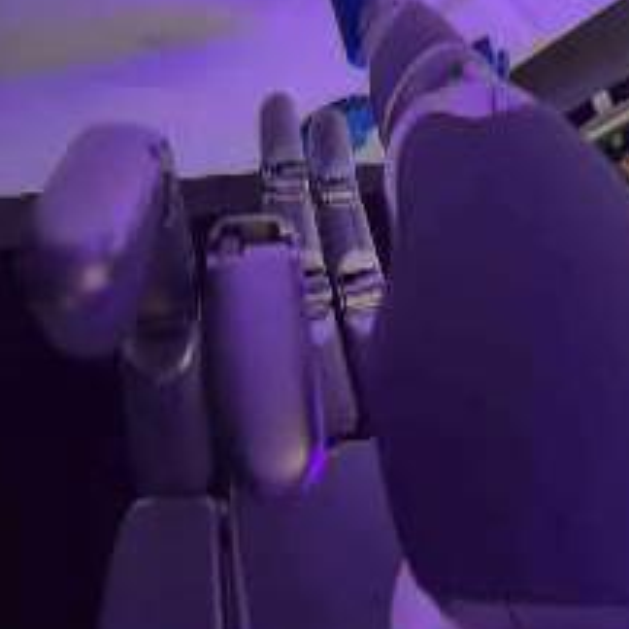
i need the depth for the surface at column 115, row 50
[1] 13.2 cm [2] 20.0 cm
[1] 13.2 cm
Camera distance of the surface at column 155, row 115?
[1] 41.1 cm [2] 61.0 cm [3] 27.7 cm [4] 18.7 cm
[4] 18.7 cm
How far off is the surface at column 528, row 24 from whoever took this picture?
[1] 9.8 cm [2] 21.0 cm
[2] 21.0 cm
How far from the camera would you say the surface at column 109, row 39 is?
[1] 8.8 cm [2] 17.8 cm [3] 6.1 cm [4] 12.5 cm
[4] 12.5 cm
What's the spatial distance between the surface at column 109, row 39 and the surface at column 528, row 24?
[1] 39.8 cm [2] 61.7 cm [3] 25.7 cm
[3] 25.7 cm
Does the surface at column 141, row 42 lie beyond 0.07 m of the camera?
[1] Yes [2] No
[1] Yes
